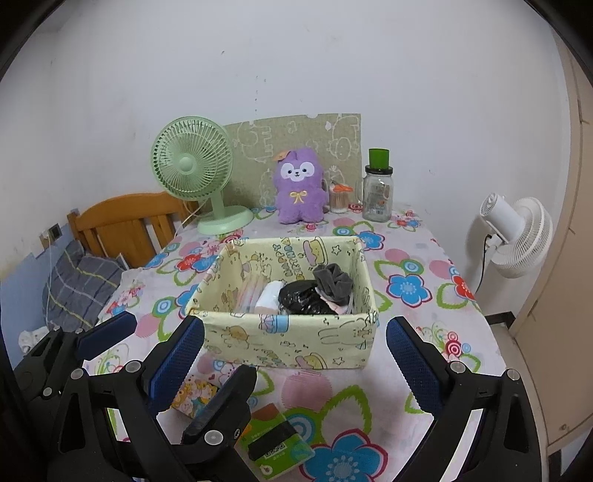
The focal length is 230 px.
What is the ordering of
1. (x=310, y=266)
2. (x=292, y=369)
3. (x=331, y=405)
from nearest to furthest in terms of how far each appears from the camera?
(x=331, y=405) < (x=292, y=369) < (x=310, y=266)

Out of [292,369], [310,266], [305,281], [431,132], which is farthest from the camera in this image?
[431,132]

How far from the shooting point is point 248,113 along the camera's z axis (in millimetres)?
577

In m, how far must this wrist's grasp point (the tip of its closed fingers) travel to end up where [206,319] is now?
0.120

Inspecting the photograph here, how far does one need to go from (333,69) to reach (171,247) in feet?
2.199

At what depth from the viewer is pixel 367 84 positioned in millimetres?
488

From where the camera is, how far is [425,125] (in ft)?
1.715

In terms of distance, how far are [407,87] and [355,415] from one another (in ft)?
2.483

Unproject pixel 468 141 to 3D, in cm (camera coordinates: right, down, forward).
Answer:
(56.3, -36.4, 51.0)

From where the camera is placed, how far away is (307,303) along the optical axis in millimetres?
269

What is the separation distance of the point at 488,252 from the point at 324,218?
55.8 centimetres

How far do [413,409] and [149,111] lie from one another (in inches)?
39.73

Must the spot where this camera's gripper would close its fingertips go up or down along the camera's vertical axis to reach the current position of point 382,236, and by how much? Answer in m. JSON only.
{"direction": "up", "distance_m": 0.076}

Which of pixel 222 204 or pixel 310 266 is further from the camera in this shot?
pixel 222 204

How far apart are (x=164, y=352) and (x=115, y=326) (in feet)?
0.278

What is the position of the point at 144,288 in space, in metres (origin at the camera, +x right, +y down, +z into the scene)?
(-0.322, 0.074, 0.411)

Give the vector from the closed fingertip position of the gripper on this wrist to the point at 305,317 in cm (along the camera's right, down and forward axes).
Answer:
(0.9, 2.0, 6.7)

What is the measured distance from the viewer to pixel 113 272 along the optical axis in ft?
2.568

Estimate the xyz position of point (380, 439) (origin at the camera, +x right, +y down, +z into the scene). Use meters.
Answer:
(0.087, 0.187, 0.162)

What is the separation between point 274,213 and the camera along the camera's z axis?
0.675 metres

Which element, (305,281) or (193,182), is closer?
(305,281)

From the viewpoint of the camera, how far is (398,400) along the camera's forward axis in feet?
0.640

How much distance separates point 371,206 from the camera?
0.546 meters

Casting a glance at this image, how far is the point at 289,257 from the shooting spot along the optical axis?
334 mm

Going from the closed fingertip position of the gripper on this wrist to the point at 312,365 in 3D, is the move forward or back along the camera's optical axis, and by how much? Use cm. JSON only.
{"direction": "forward", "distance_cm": 10.7}

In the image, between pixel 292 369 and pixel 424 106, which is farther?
pixel 424 106

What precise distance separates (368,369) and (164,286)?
0.405 metres
